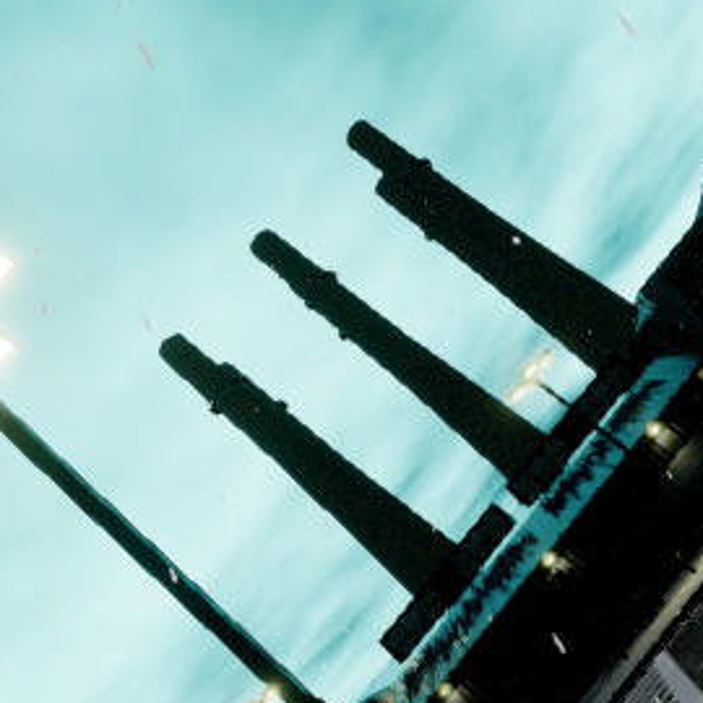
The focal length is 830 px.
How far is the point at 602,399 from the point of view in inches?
1947

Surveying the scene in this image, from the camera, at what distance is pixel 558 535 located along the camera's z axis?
39650mm

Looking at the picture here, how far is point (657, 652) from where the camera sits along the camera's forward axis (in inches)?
949

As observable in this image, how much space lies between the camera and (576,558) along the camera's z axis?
4442 cm

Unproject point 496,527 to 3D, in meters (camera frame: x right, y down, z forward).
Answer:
(9.01, 10.85, 49.33)

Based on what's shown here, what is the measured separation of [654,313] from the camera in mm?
41513

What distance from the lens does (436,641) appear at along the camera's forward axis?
145 feet

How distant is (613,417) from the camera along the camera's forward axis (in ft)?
149

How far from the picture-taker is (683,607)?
2448 cm

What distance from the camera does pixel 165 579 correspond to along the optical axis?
8.35 metres
